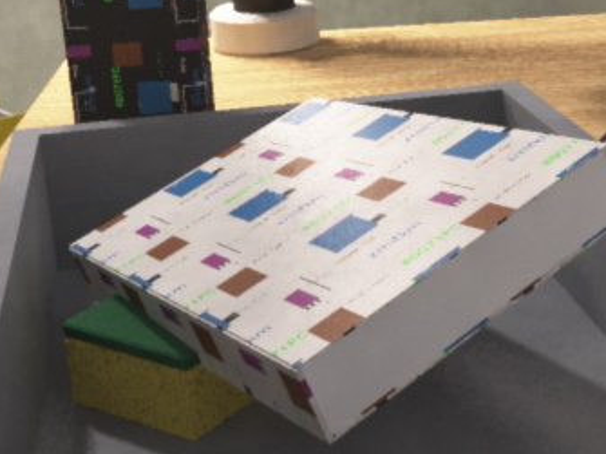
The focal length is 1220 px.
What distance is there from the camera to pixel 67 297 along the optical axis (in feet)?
1.938

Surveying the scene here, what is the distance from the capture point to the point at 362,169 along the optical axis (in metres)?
0.478

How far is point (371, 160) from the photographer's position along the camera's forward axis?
1.584 ft

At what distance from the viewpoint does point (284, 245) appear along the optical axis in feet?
1.458

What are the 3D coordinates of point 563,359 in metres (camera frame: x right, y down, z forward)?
(0.106, 0.054, 0.498)

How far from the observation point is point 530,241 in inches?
15.93

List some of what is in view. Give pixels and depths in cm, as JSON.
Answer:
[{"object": "book", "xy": [351, 250], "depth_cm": 41.8}]

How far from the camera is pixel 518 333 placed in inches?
20.56

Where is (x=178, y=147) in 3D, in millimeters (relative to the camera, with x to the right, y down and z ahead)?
(-62, -40, 609)

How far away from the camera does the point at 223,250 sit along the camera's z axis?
1.517ft

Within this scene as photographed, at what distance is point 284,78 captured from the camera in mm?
985
